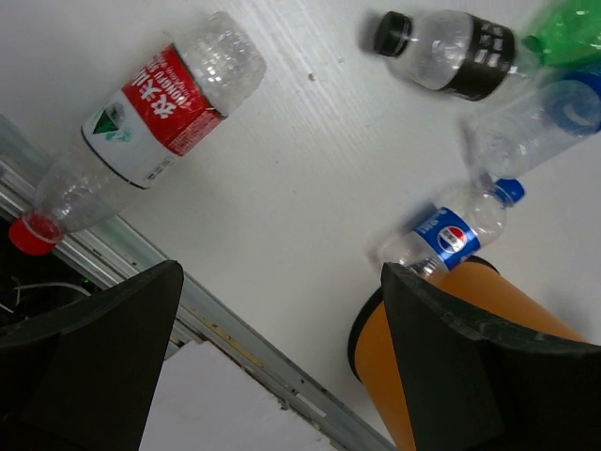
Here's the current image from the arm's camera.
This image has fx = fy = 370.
- Quick one: left or right to line the gripper up with the green bottle at (566, 41)?
Options: left | right
- right
- With respect to the picture, does the green bottle at (566, 41) head down or up to reach the blue-labelled bottle at (468, 221)?
Options: up | down
- down
- From the camera's view, compared with the blue-labelled bottle at (468, 221), is the green bottle at (566, 41) right or left?
Options: right | left
- right
